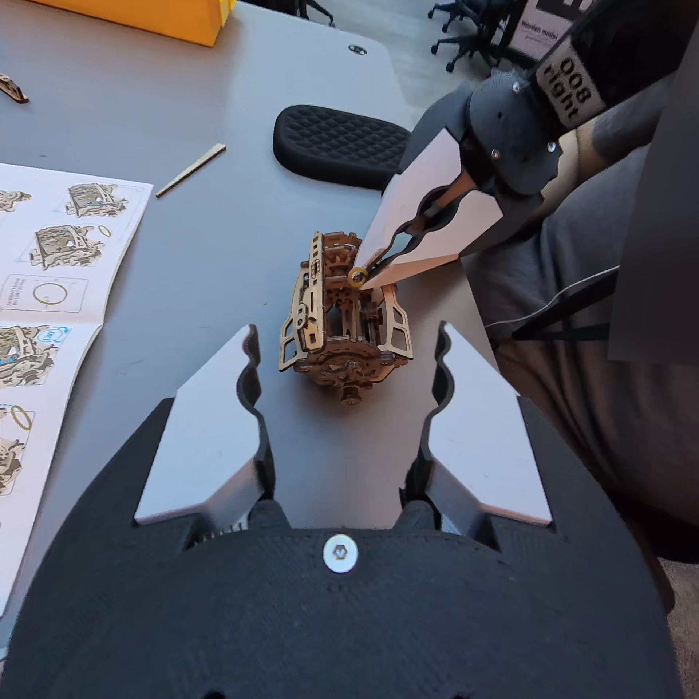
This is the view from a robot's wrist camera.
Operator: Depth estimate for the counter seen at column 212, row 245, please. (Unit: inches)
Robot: Roughly 9.8 in
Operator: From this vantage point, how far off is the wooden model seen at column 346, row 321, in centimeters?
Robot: Roughly 17.5 cm
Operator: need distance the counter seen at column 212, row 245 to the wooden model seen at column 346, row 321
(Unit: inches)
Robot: Roughly 6.0 in
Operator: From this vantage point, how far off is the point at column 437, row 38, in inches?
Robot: Roughly 119.8 in
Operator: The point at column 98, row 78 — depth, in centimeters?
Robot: Roughly 32.3 cm
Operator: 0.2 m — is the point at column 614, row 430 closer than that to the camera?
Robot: No
